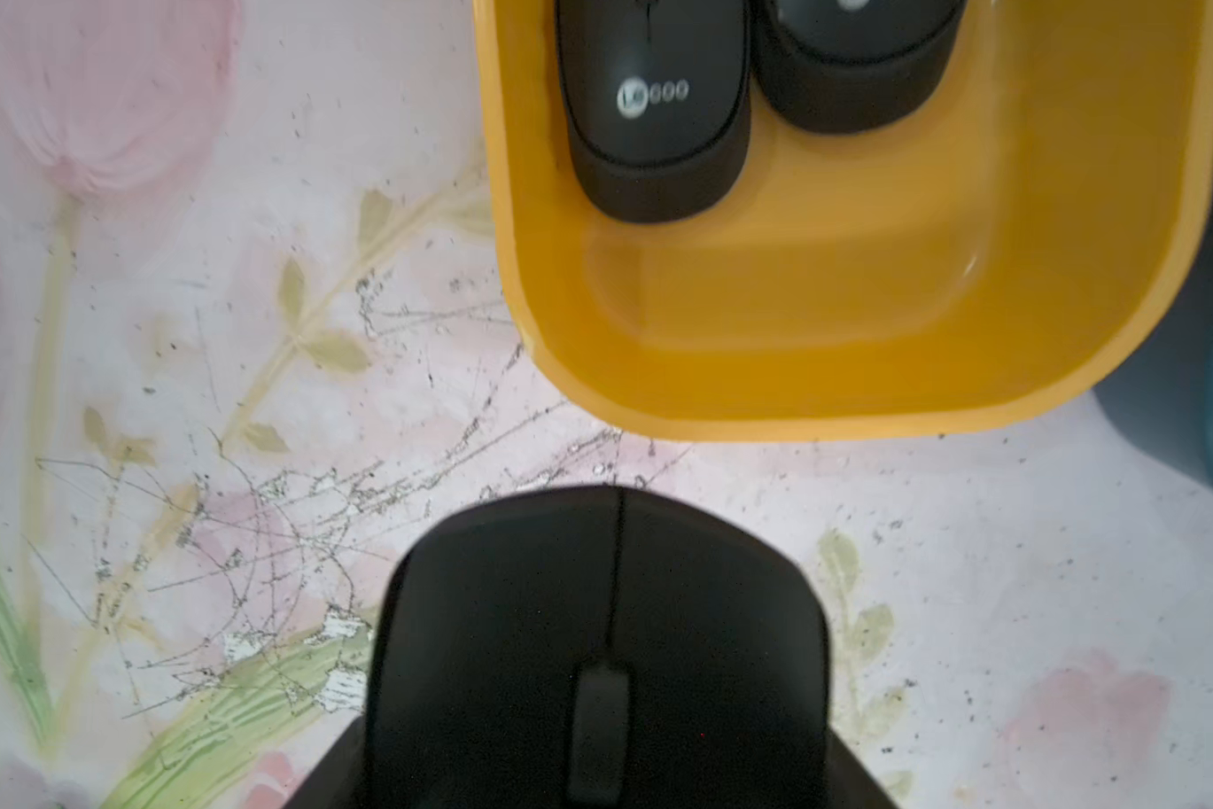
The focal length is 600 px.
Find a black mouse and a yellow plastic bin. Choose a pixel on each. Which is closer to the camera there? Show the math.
Black mouse: at (654, 8), depth ≈ 17.4 cm
Yellow plastic bin: at (920, 277), depth ≈ 20.1 cm
Comparison: 17.4 < 20.1
Answer: black mouse
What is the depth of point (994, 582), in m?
0.220
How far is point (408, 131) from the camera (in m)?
0.220
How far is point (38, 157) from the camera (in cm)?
24.3
